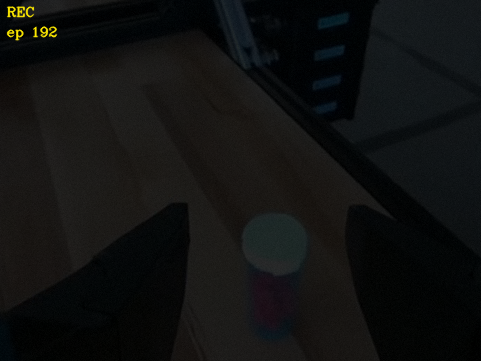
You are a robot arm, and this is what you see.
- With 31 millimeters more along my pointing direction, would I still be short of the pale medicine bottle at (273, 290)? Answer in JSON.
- {"result": true}
